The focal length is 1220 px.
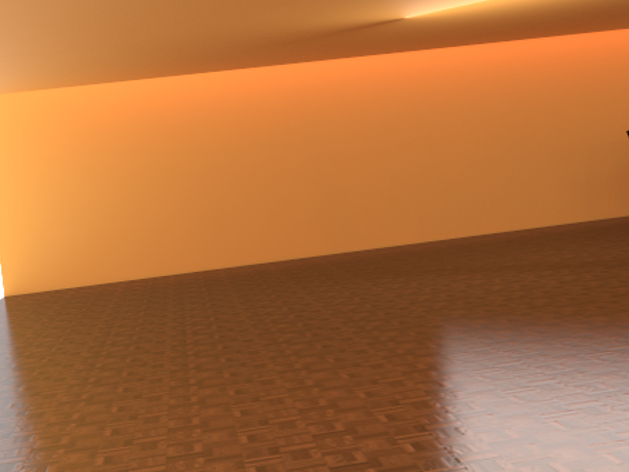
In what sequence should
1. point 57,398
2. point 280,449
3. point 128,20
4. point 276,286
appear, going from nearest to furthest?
point 280,449 → point 57,398 → point 128,20 → point 276,286

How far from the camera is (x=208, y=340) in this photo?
6082 millimetres

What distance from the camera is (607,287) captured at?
244 inches

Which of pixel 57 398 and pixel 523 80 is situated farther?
pixel 523 80

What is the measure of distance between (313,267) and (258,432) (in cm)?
617

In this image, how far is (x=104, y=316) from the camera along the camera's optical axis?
793cm

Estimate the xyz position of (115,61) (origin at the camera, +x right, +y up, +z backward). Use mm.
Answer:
(-1425, 1251, -8798)

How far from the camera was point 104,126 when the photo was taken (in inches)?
427

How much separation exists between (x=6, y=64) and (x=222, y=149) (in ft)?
10.00

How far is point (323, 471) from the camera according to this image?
10.3 feet

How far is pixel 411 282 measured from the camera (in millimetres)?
7700

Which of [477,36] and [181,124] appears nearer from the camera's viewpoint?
[477,36]

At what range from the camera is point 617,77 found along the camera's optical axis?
37.2ft

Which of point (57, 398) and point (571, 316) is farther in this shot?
point (571, 316)

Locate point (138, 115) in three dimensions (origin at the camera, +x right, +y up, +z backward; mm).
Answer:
(-1553, 1070, -10877)

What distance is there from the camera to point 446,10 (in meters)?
7.97

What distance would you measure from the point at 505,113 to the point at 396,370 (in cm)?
707

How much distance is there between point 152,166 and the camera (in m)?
10.9

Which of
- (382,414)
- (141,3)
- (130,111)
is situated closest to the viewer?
(382,414)

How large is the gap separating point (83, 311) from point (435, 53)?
437 cm

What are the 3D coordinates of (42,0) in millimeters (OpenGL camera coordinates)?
(-1282, 1109, -5796)

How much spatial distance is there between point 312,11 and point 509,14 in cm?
197

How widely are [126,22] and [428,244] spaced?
182 inches
